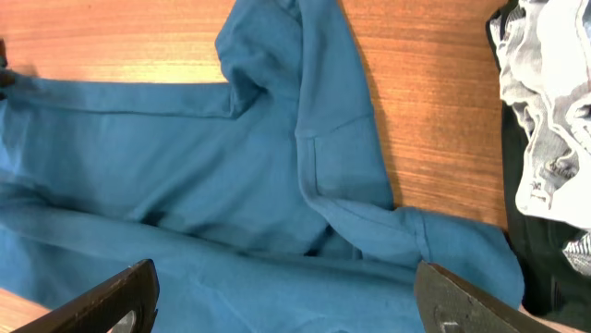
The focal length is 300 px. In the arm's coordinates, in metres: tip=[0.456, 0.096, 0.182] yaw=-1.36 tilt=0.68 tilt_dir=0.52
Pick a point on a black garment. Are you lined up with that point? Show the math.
Black garment: at (557, 297)
Spot straight below the gripper: (342, 247)
Offset right in the image ≈ 0.143 m
Offset up in the image ≈ -0.028 m
Image right, in the arm's axes = (cos(yaw), sin(yaw)) = (cos(-1.36), sin(-1.36)) = (0.209, -0.978)
Image up, in the arm's axes = (-sin(yaw), cos(yaw)) = (0.978, 0.209)
Move = offset right · image right + offset up · image up = 0.143 · (0.209, -0.978) + (-0.028) · (0.978, 0.209) = (0.003, -0.146) m
Target = tip + move = (0.456, 0.096) + (0.003, -0.146) = (0.459, -0.050) m
Distance to move = √(0.003² + (-0.146)²) = 0.146 m
Lined up (within 0.02 m)? 0.146 ≥ 0.02, so no
